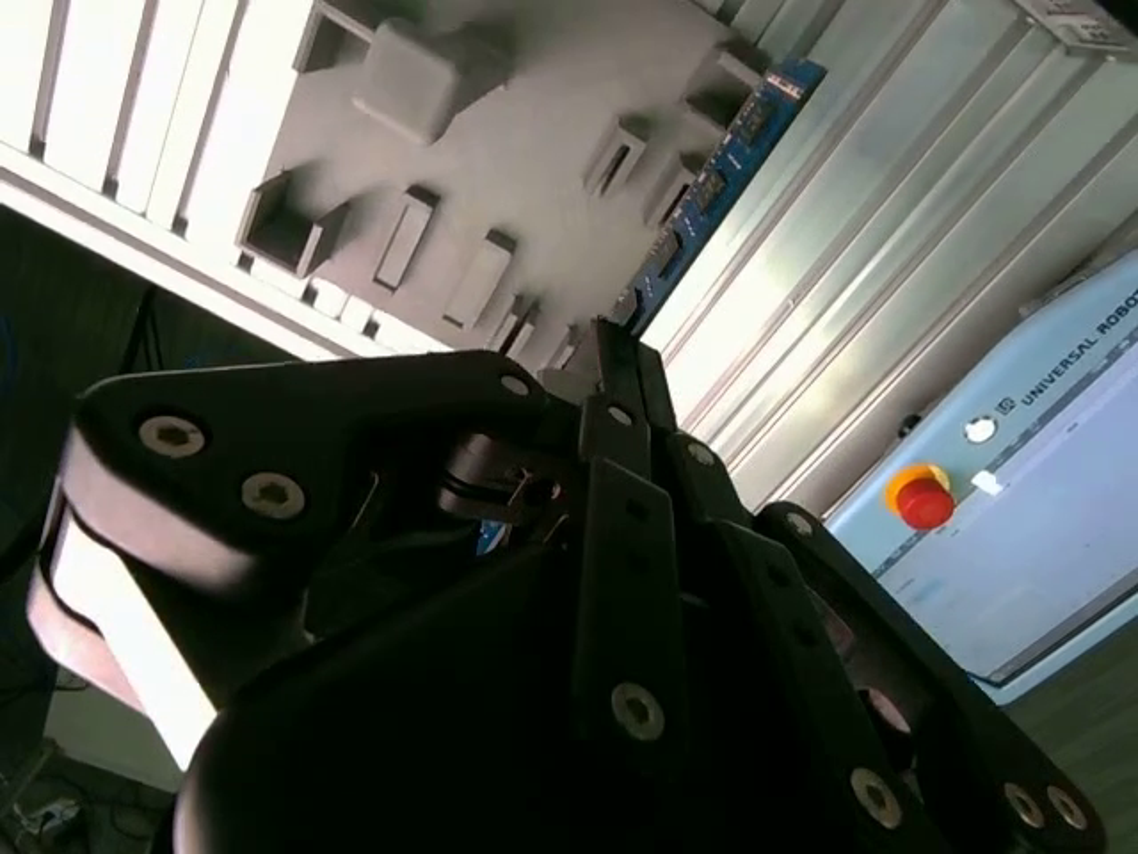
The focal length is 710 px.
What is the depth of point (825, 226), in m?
0.37
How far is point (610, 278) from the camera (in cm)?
39.1
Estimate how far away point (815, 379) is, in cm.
42.2
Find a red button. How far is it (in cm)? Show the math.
Pixel: (927, 506)
Endpoints: (906, 486), (944, 524)
Span in the image = sqrt((944 - 906)^2 + (524 - 486)^2) = 54 px
Physical span ≈ 2.9 cm
Depth = focal length * physical span / span in the image = 710 * 2.9 / 54 = 38.1 cm
